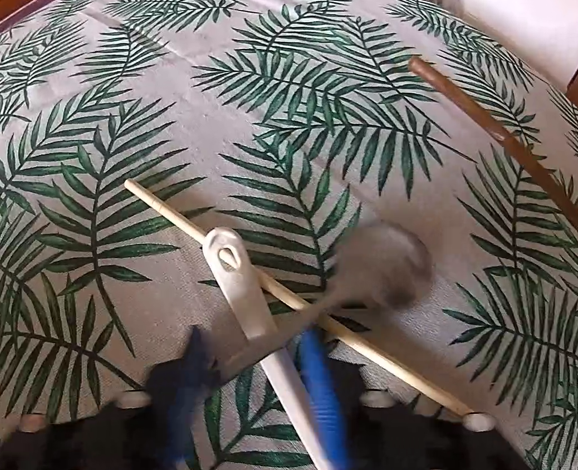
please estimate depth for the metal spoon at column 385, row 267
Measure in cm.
14.1 centimetres.
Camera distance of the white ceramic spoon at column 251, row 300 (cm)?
12.9 centimetres.
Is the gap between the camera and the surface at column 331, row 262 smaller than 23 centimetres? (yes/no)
Yes.
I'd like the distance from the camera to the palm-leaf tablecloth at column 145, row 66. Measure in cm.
21.2 centimetres.
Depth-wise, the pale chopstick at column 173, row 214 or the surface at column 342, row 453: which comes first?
The surface at column 342, row 453.
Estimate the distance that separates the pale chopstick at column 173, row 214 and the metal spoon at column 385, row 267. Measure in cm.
9.7 centimetres.
